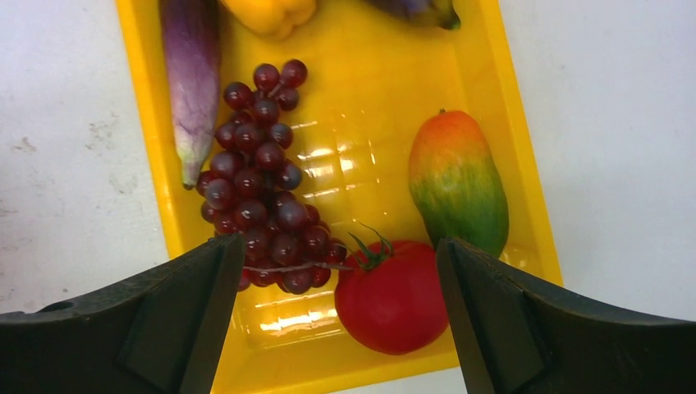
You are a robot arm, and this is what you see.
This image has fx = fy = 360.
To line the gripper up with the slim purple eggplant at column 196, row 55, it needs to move 100 mm left.
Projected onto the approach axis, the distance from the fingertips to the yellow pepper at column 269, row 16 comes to 168 mm.
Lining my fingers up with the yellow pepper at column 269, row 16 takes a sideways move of 48 mm left.
